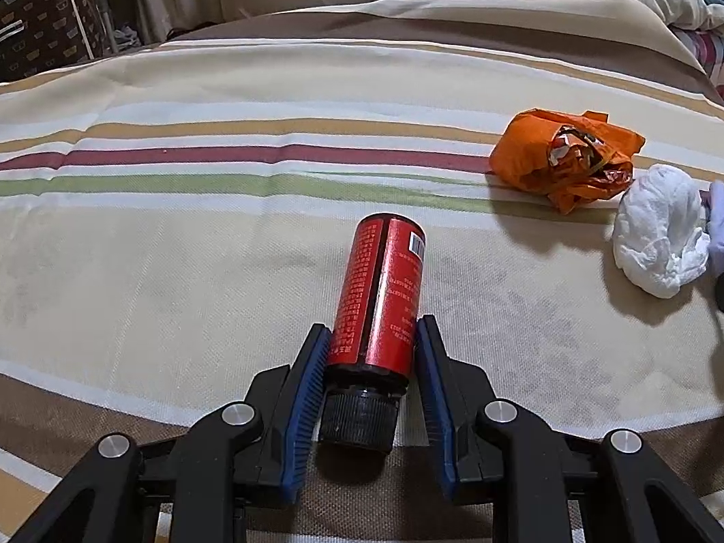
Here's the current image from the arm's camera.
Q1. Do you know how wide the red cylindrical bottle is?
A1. 21 mm

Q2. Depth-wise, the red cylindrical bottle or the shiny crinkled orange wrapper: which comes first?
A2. the red cylindrical bottle

